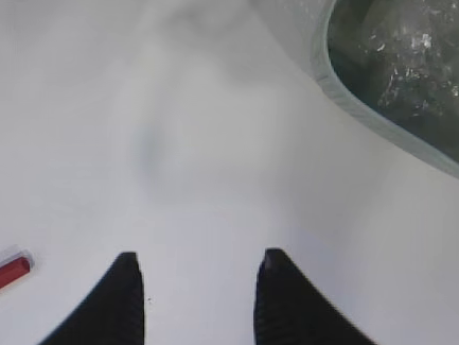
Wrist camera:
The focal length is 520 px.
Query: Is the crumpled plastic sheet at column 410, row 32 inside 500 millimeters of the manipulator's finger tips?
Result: yes
